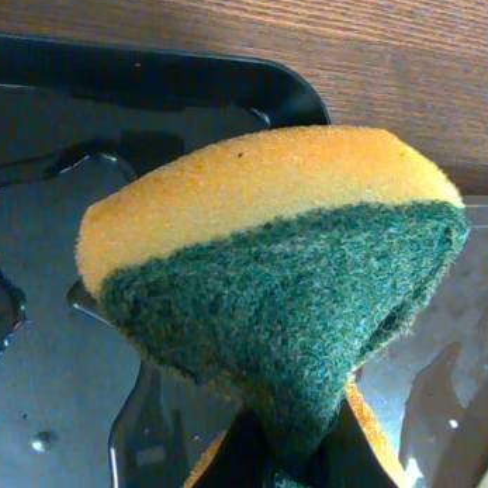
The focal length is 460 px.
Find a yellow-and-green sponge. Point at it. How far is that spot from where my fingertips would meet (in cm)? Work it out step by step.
Where the fingertips would meet: pixel (295, 397), depth ≈ 9.5 cm
Yellow-and-green sponge: pixel (272, 265), depth ≈ 6.7 cm
Ahead = object depth - fingertip depth = 6.7 - 9.5 = -2.8 cm
Right of the fingertips ≈ -0.3 cm
Down from the fingertips ≈ -2.9 cm
Straight-line distance = sqrt(ahead^2 + right^2 + down^2) = sqrt((-2.8)^2 + (-0.3)^2 + (-2.9)^2) = 4.0 cm
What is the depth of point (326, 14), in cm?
17.9
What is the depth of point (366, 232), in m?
0.07
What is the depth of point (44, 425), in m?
0.17
